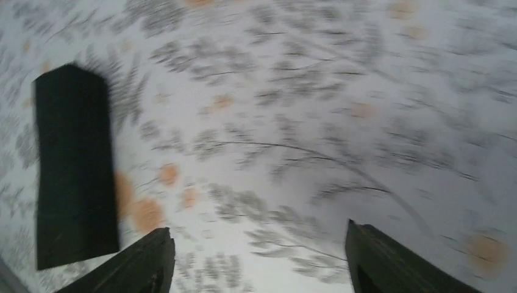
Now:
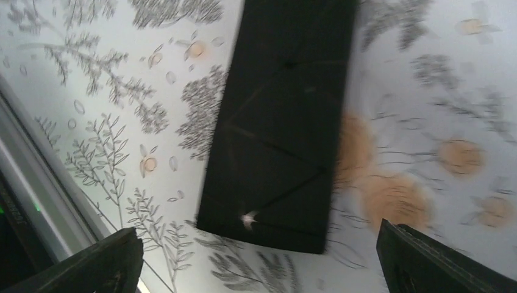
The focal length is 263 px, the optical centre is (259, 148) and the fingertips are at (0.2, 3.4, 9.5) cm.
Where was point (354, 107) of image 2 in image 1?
[119, 169]
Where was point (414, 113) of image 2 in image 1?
[145, 159]
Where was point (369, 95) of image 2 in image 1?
[124, 159]
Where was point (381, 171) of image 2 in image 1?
[137, 199]
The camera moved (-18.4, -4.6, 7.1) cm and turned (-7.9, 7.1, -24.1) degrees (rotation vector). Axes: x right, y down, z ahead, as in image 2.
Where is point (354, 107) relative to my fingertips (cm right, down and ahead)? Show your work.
In image 1: (119, 169)
Lens distortion: small
Without the rotation = (119, 169) rotated by (7.9, -7.1, 24.1) degrees = (84, 62)
Disparity in x = 84 − 354 = -270 px
Pixels from centre = 84 − 259 = -175 px
Depth = (focal length × move right − pixels from centre × move ahead) / disparity = (263 × (-18.4) − (-175) × 7.1) / (-270) = (-4839.2 − (-1242.5)) / (-270) = -3596.7 / (-270) = 13.3 cm
Right of the camera = (x − centre x) × depth / focal length = (354 − 259) × 13.3 / 263 = 4.8 cm
Down from the camera = (y − centre y) × depth / focal length = (107 − 148) × 13.3 / 263 = -2.1 cm
From the fingertips = (right, down, depth) − fingertips = (4.8, -2.1, 13.3) − (0.2, 3.4, 9.5) = (4.6, -5.5, 3.8) cm
Between the fingers? no
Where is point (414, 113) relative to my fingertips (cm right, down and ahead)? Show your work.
In image 1: (145, 159)
Lens distortion: small
Without the rotation = (145, 159) rotated by (7.9, -7.1, 24.1) degrees = (116, 64)
Disparity in x = 116 − 414 = -298 px
Pixels from centre = 116 − 259 = -143 px
Depth = (focal length × move right − pixels from centre × move ahead) / disparity = (263 × (-18.4) − (-143) × 7.1) / (-298) = (-4839.2 − (-1015.3)) / (-298) = -3823.9 / (-298) = 12.8 cm
Right of the camera = (x − centre x) × depth / focal length = (414 − 259) × 12.8 / 263 = 7.5 cm
Down from the camera = (y − centre y) × depth / focal length = (113 − 148) × 12.8 / 263 = -1.7 cm
From the fingertips = (right, down, depth) − fingertips = (7.5, -1.7, 12.8) − (0.2, 3.4, 9.5) = (7.3, -5.1, 3.3) cm
Between the fingers? no
